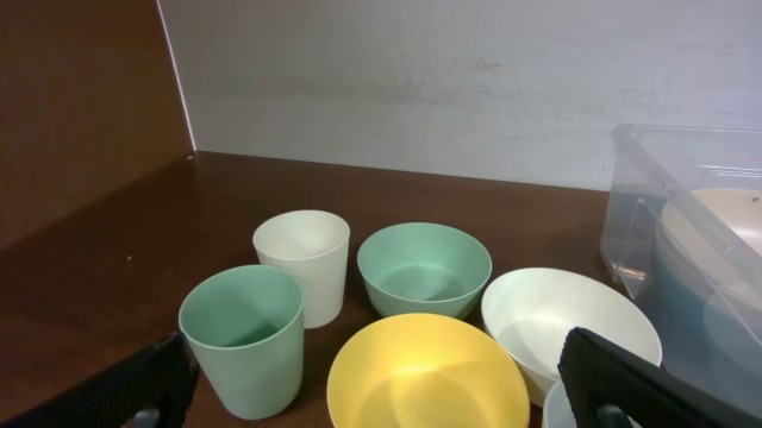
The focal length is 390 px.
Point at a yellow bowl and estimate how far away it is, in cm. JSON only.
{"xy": [422, 375], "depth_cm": 28.7}
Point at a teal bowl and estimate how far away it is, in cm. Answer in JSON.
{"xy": [424, 262], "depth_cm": 41.0}
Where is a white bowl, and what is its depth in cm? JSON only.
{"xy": [541, 301], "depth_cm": 34.1}
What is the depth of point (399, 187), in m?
0.592
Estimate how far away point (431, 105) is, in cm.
58.7
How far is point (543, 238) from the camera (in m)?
0.463
